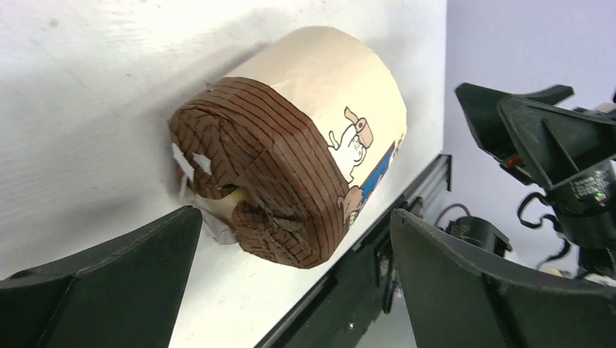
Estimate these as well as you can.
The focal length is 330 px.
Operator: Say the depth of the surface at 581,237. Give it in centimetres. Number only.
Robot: 32.3
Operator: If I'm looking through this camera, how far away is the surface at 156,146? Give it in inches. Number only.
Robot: 7.4
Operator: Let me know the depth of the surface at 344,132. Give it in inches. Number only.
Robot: 6.5
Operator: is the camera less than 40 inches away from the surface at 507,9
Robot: yes
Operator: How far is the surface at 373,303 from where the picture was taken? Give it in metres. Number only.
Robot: 0.487
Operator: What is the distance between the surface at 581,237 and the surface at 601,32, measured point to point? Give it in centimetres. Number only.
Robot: 41.0
